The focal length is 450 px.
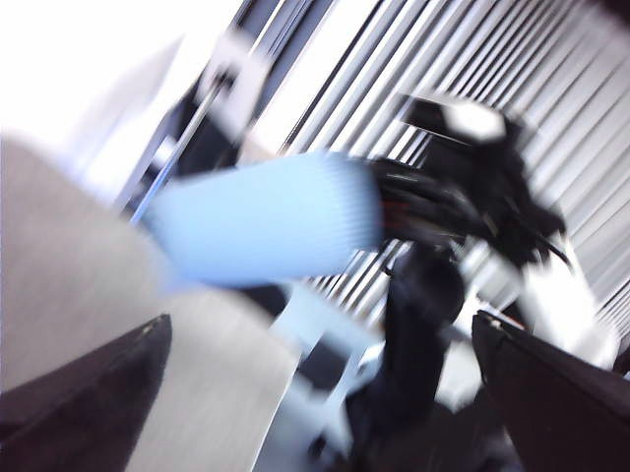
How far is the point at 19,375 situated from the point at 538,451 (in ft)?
1.983

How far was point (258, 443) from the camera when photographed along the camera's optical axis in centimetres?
67.4

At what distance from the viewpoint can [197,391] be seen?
687 mm

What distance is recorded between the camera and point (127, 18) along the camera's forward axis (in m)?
1.007

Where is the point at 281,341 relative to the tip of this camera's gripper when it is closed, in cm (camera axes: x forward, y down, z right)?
(84.2, 20.2, -9.0)

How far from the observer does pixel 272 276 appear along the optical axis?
21.0 cm

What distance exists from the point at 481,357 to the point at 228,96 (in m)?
1.083

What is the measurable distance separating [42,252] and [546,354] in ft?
2.688

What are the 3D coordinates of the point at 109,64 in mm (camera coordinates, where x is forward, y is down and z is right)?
(1058, -407, -500)

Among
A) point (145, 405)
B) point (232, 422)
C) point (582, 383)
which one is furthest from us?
point (232, 422)

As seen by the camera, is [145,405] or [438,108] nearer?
[145,405]

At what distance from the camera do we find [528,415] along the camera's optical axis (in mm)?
105

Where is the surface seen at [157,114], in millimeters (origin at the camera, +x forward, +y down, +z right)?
(1427, -390, -522)

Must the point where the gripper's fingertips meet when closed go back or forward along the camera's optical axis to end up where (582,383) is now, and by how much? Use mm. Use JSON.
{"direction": "back", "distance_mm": 45}

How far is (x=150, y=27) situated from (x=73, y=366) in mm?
1198

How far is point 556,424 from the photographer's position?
9.4 centimetres

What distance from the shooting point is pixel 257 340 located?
3.010 ft

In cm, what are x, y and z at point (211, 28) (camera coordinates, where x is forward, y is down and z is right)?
(136.3, -63.5, -33.7)

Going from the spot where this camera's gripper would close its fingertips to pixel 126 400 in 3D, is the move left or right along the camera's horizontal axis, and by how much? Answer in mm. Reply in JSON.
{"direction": "left", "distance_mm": 46}

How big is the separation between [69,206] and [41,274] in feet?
0.852

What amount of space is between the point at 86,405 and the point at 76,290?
0.713m

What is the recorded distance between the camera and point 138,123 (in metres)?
1.353

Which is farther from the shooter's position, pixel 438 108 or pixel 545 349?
pixel 438 108

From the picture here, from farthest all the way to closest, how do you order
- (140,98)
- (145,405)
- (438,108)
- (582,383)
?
(140,98), (438,108), (145,405), (582,383)

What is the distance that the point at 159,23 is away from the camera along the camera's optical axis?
3.690ft

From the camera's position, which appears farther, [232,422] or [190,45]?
[190,45]

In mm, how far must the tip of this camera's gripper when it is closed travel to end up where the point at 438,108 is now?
278
